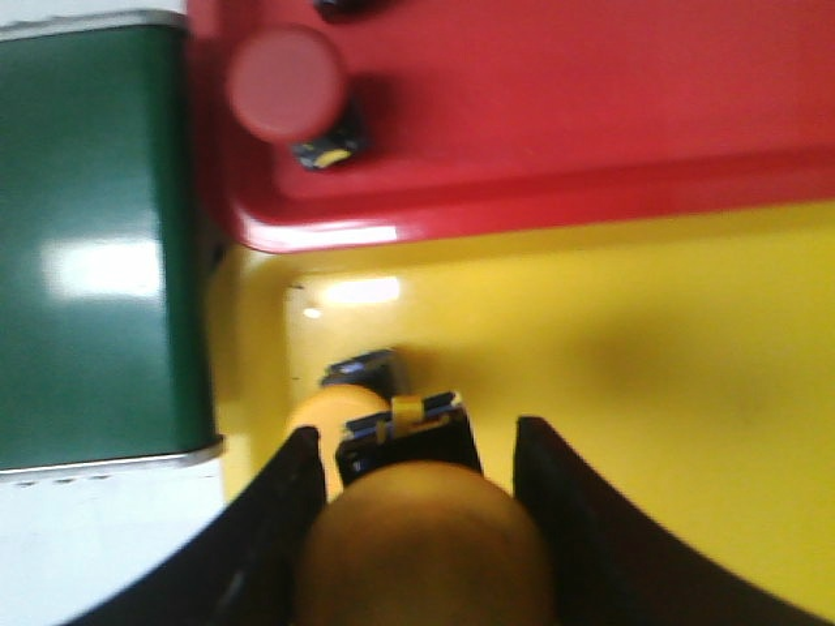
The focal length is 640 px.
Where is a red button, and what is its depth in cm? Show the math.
Pixel: (283, 80)
Edges: (226, 84), (347, 84)
Span in pixels = 347 − 226 = 121 px
True span ≈ 4.0 cm
Distance from the camera = focal length × true span / span in pixels = 640 × 4.0 / 121 = 21.2 cm
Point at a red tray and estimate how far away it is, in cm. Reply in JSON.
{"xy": [589, 104], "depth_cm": 27.0}
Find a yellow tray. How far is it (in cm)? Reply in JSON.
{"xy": [654, 352], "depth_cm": 28.1}
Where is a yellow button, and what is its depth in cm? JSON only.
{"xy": [425, 548], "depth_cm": 8.6}
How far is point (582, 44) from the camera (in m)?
0.270
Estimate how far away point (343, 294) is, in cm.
28.5
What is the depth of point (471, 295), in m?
0.283
